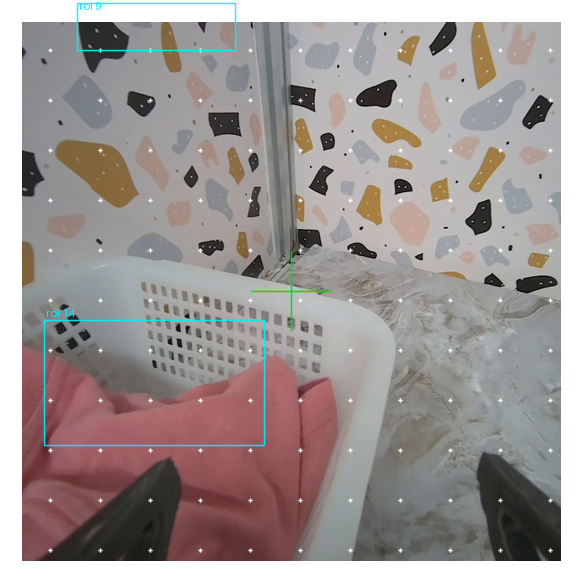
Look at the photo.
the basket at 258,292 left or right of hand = left
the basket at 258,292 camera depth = 22 cm
